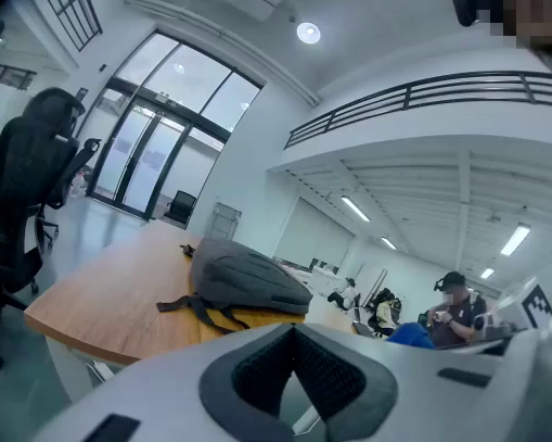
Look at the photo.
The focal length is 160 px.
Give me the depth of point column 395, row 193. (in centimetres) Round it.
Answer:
Approx. 276 cm.
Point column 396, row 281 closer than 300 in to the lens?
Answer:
Yes.
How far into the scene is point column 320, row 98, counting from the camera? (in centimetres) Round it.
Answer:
Approx. 414 cm.
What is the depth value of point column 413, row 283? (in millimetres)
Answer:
Approx. 4571 mm.
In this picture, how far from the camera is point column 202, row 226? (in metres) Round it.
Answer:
Approx. 3.75 m.
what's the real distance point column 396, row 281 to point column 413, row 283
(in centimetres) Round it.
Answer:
Approx. 69 cm.
